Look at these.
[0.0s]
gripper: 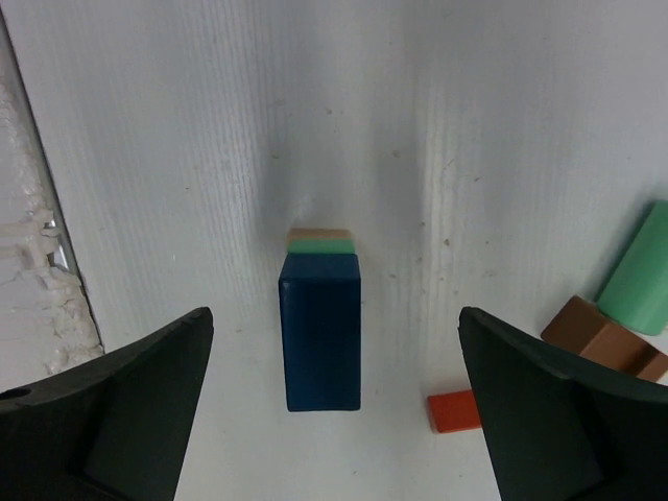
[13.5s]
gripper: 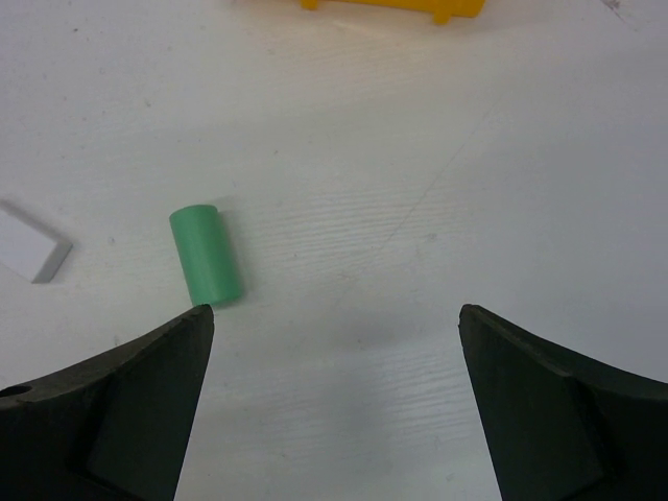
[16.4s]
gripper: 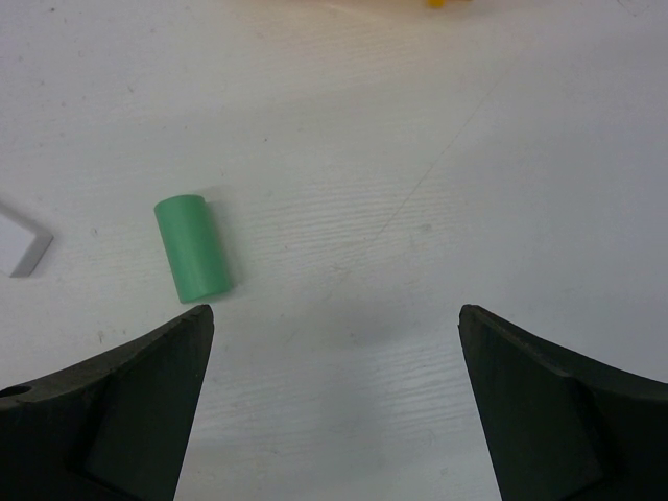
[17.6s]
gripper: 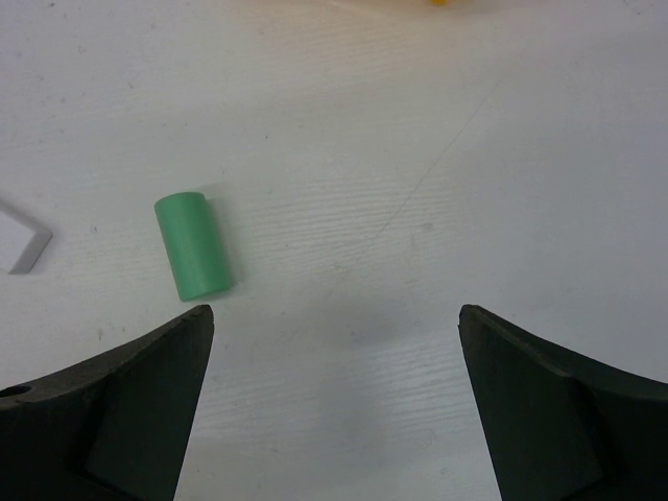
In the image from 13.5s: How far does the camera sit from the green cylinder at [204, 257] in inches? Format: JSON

{"answer_in": 9.3}

